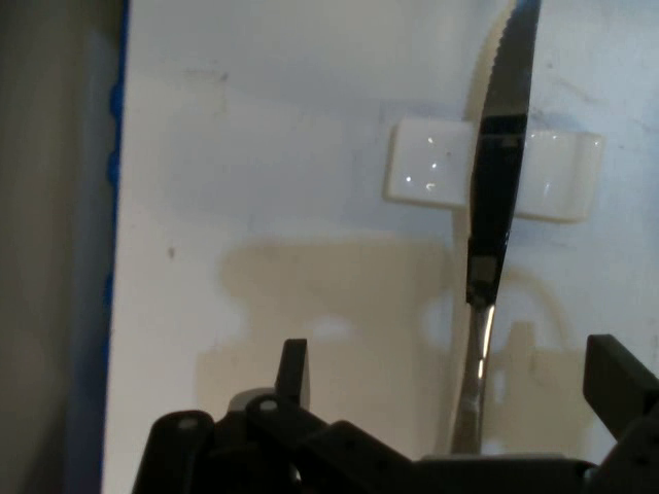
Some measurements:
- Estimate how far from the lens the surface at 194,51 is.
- 26.6 centimeters or so.
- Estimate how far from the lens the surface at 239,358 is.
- 27.4 centimeters or so.
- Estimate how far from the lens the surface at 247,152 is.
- 26.5 centimeters or so.
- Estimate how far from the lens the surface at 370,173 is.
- 25.5 centimeters or so.
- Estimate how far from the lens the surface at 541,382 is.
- 24.9 centimeters or so.
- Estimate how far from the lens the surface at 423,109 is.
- 24.9 centimeters or so.
